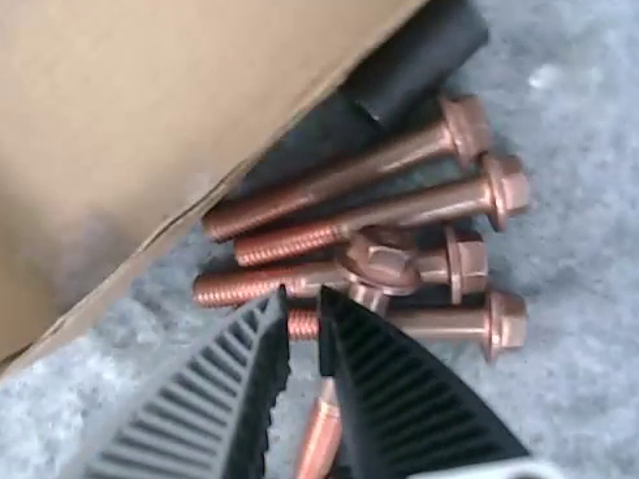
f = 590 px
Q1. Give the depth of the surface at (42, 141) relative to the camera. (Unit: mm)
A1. about 168 mm

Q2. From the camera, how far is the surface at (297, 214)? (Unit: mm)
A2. about 162 mm

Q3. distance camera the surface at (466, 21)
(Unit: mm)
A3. about 148 mm

